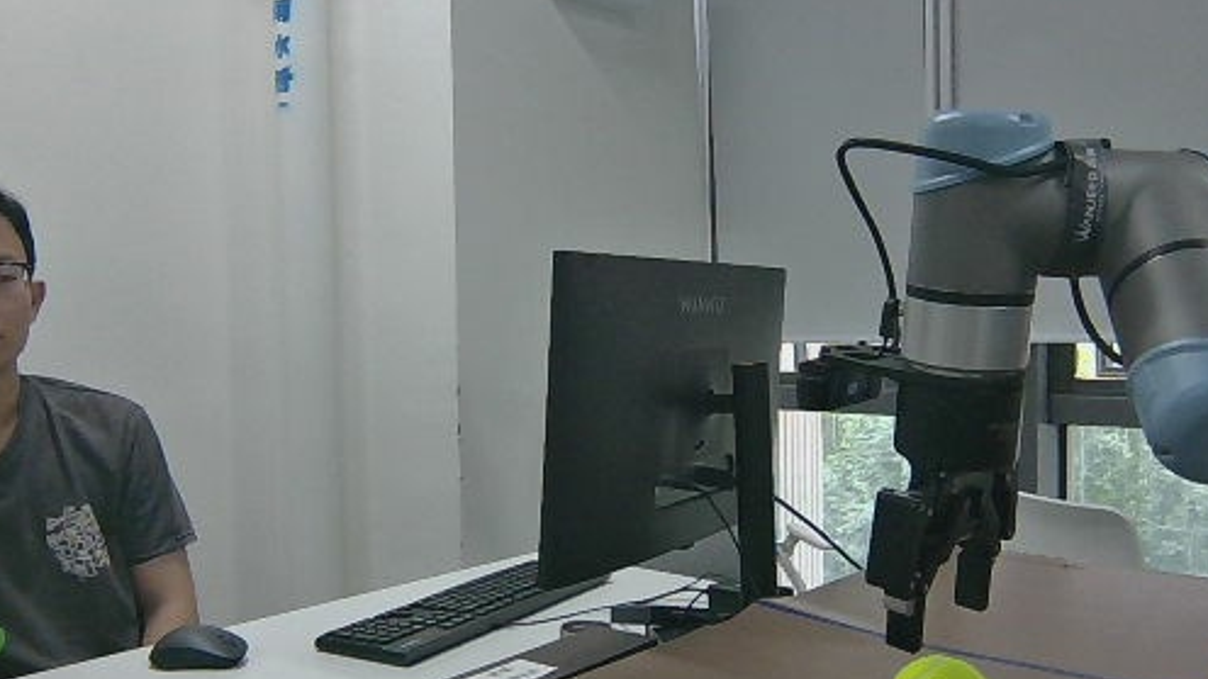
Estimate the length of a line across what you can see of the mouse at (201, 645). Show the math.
Real size ≈ 10.1 cm
Endpoints: (151, 648), (246, 644)
Apparent size = √((246 − 151)² + (648 − 644)²) = 95 px
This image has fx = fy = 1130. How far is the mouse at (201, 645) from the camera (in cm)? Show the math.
Distance = focal length × real size / apparent size = 1130 × 10.1 / 95 = 120.1 cm
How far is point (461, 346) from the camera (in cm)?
241.7
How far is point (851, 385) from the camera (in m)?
0.722
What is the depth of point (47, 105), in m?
2.364
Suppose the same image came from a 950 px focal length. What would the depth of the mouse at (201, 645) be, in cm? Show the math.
Distance = focal length × real size / apparent size = 950 × 10.1 / 95 = 101.0 cm
